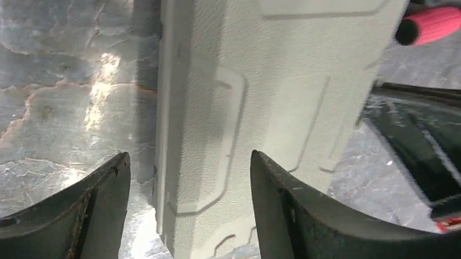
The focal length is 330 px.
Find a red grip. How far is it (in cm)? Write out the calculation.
Position in the image: (424, 27)
Edges: (424, 11), (433, 41)
Span in pixels = √((433 - 424)² + (41 - 11)²) = 31 px
Real span ≈ 2.2 cm
Distance = focal length · real span / span in pixels = 330 · 2.2 / 31 = 23.4 cm
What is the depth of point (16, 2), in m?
0.13
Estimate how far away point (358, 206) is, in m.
0.39
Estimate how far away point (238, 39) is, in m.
0.13
